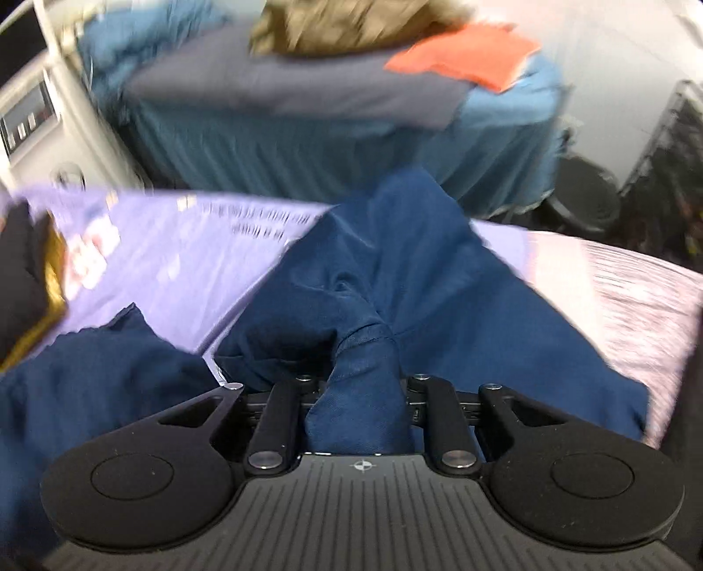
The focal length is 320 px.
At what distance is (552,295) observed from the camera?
31.9 cm

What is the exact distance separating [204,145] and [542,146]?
102.9 cm

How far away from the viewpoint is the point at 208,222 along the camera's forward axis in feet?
1.399

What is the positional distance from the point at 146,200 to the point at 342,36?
601 mm

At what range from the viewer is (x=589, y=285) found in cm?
31.8

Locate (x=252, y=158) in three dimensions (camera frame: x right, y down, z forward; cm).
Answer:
(-33.0, -39.4, 91.2)

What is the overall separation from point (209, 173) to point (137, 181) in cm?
34.7

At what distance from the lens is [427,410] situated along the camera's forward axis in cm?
8.0

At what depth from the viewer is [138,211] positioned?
0.452 meters

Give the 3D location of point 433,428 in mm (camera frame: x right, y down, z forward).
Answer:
(17, 32, 69)

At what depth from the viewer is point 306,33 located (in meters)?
0.672

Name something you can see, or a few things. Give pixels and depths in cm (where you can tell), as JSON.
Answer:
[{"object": "orange cloth", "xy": [466, 53], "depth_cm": 53.9}, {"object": "white appliance", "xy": [35, 119]}]

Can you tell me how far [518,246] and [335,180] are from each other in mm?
565

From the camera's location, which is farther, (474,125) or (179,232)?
(474,125)

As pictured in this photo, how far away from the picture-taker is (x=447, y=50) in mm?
552

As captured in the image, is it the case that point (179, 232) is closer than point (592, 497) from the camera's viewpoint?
No

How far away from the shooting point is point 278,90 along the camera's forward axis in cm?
66.9

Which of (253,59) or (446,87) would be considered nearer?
(446,87)
